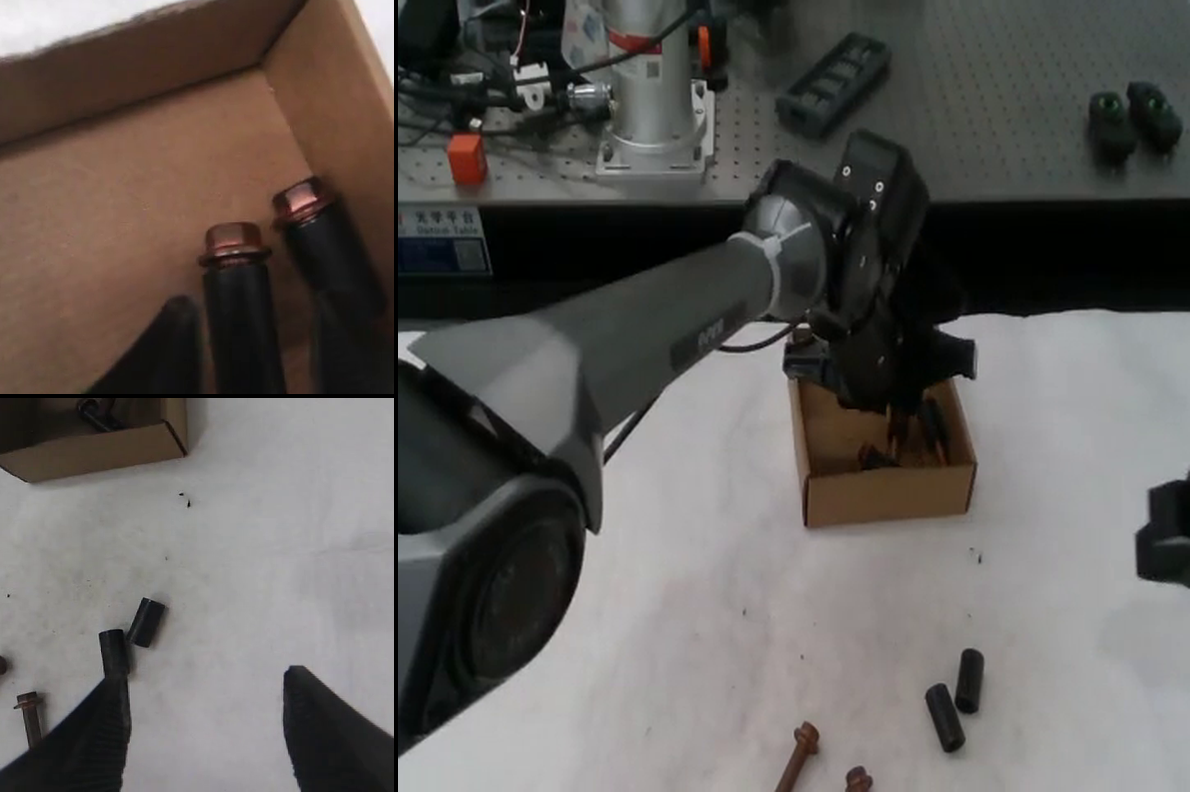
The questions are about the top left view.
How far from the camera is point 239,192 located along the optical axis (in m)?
0.170

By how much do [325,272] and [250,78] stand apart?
0.069 m

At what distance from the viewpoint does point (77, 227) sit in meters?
0.160

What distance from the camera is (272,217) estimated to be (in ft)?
0.559

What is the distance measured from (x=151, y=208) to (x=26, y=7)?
0.072m

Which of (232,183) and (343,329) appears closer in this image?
(343,329)

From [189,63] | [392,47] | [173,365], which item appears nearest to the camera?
[173,365]

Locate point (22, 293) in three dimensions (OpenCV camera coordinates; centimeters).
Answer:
(-4.7, 2.6, 15.5)

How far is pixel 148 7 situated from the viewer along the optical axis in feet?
0.575

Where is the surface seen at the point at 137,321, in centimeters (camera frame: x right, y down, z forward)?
(-1.7, 3.6, 15.9)

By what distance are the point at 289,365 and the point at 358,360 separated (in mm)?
83

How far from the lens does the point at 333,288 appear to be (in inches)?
5.88

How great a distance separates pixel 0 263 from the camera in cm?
15.5

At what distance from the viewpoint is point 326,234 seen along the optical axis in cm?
14.9

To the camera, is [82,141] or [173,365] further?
[82,141]

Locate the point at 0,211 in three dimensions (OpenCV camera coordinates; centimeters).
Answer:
(-5.4, 0.4, 15.7)

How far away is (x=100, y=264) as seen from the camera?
0.159 metres

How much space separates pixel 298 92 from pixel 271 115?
0.020 meters

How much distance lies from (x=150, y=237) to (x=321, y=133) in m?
0.059

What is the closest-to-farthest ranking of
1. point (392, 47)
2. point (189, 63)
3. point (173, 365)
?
point (173, 365), point (189, 63), point (392, 47)

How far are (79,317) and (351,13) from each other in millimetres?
107

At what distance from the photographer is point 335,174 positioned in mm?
155

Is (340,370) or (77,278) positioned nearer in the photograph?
(340,370)
